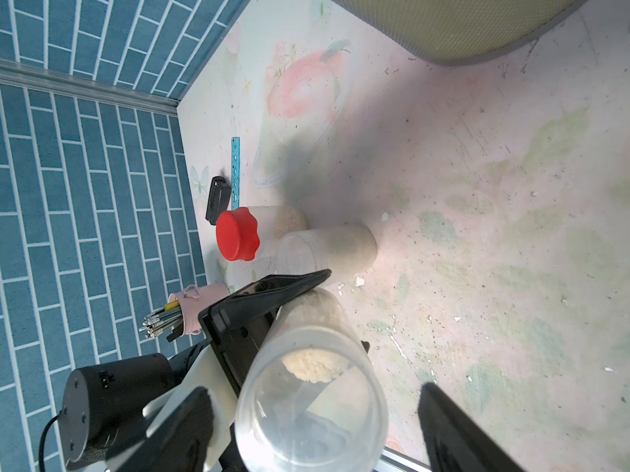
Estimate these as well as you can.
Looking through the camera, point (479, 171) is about 271 mm away.
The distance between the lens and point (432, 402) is 82 mm.
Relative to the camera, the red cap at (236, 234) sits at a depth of 349 mm.
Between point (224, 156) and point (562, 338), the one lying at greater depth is point (224, 156).
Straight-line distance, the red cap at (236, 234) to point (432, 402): 306 mm.
